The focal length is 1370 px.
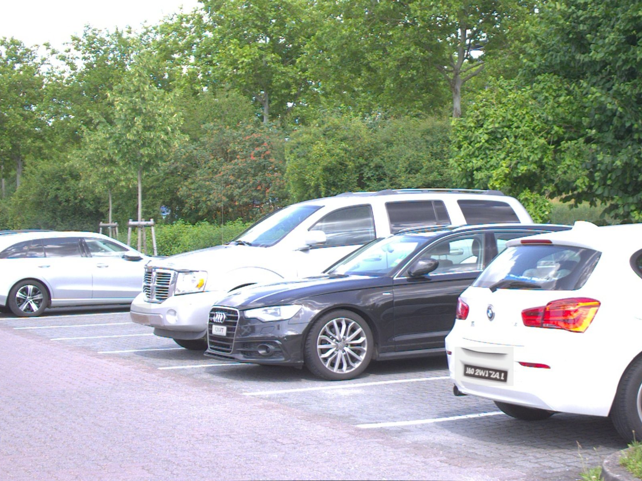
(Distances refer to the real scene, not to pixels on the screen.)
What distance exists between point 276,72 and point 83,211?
10.4 meters

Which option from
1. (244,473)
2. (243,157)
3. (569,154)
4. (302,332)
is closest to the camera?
(244,473)

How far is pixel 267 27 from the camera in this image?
55776 millimetres

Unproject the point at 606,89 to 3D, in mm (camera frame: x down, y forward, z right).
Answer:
(-2437, 22238, 4631)

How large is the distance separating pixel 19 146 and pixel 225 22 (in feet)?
77.6

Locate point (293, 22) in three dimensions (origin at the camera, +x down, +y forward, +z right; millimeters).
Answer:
(-8751, 55540, -1129)

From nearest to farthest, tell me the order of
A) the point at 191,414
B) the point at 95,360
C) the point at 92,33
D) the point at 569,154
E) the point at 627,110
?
the point at 191,414
the point at 95,360
the point at 627,110
the point at 569,154
the point at 92,33

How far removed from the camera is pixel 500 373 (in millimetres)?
8967

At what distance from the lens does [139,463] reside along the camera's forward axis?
29.5ft

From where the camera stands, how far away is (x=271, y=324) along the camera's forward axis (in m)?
12.8

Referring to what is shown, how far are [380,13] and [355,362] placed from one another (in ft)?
102

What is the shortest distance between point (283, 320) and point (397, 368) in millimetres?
1916

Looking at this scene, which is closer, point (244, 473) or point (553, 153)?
point (244, 473)

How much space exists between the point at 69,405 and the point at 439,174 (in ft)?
65.0

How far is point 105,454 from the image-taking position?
9.26m

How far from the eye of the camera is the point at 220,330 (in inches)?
538

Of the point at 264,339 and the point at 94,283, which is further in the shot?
the point at 94,283

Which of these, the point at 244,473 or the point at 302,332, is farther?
the point at 302,332

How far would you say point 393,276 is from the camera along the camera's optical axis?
13.4 m

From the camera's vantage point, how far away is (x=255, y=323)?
42.1 feet

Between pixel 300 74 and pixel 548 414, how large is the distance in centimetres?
4669

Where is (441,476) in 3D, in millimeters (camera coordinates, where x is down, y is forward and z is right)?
(1409, 8251, 725)

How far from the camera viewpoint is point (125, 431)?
33.8ft
